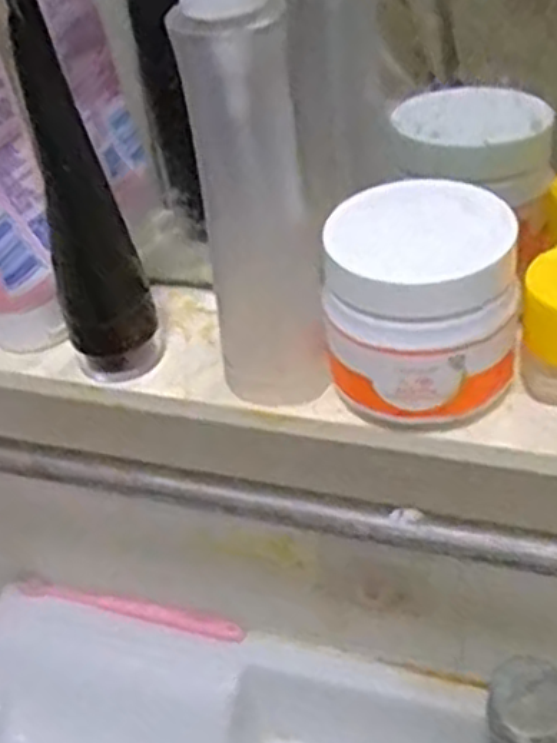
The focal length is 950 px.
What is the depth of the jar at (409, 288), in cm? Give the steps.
Opposite edges: (420, 179), (420, 427)
Actual span ≈ 9.4 cm
Span in pixels = 427 − 179 = 248 px
Distance = focal length × actual span ÷ span in pixels = 950 × 9.4 ÷ 248 = 36.0 cm
